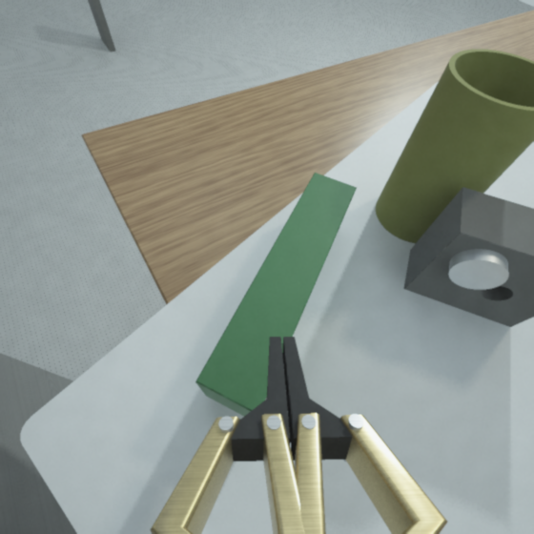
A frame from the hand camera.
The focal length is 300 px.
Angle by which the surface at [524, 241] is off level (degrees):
0 degrees
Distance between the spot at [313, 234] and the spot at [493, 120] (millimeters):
124 millimeters
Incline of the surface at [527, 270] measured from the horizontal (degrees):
90 degrees
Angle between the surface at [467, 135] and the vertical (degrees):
0 degrees
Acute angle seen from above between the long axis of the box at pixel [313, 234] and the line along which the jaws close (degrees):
64 degrees
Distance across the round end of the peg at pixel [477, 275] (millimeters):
32 millimeters
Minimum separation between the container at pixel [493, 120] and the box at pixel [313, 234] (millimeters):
41 millimeters
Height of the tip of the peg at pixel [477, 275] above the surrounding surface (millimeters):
9 millimeters
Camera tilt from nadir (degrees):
31 degrees
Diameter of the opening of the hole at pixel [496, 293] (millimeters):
19 millimeters
